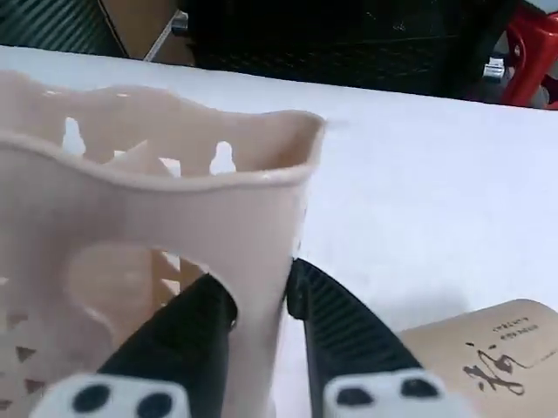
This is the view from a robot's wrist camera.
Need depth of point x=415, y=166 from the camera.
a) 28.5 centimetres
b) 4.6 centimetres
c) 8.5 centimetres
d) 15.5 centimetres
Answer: a
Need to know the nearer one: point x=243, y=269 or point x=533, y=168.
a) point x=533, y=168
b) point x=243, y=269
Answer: b
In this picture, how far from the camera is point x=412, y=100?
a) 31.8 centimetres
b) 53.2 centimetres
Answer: a
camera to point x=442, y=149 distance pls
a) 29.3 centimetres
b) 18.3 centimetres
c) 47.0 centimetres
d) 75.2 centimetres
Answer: a
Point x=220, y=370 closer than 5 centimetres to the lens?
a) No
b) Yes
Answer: a
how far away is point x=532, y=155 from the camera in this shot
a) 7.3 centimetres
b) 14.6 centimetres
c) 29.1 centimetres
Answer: c
